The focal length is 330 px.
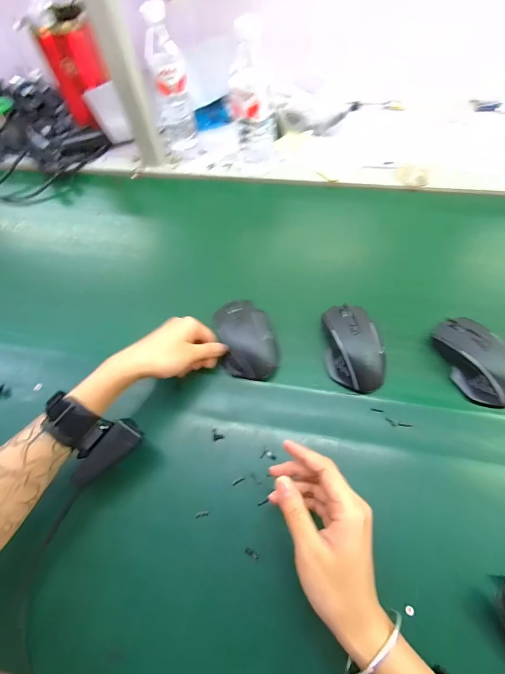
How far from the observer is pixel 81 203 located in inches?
26.23

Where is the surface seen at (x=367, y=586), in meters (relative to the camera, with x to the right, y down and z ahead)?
(0.088, 0.188, 0.265)

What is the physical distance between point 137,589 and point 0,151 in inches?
34.66

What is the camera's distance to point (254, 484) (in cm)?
36.6

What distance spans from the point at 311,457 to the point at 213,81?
797mm

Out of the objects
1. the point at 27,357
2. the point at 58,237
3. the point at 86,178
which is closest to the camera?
the point at 27,357

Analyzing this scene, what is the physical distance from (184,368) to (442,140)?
0.73 meters

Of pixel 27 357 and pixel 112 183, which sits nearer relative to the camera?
pixel 27 357

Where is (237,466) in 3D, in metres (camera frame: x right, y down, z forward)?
(-0.016, 0.141, 0.375)

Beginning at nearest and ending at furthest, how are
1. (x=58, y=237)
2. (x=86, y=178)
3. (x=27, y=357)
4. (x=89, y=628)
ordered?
(x=89, y=628) → (x=27, y=357) → (x=58, y=237) → (x=86, y=178)

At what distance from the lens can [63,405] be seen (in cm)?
31.5

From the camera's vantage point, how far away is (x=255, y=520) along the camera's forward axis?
0.35 meters

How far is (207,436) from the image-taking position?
15.47 inches

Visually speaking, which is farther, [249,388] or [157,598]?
[249,388]

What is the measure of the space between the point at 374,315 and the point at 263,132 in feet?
1.76

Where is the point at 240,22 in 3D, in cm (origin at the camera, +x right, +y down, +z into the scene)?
(-1.7, -45.5, 45.6)

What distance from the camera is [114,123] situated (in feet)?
2.15

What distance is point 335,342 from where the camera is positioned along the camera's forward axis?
418 mm

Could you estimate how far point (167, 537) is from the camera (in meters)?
0.35

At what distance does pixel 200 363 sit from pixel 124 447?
123 millimetres

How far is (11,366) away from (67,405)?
26.2 cm

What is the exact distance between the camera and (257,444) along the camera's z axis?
0.39 meters
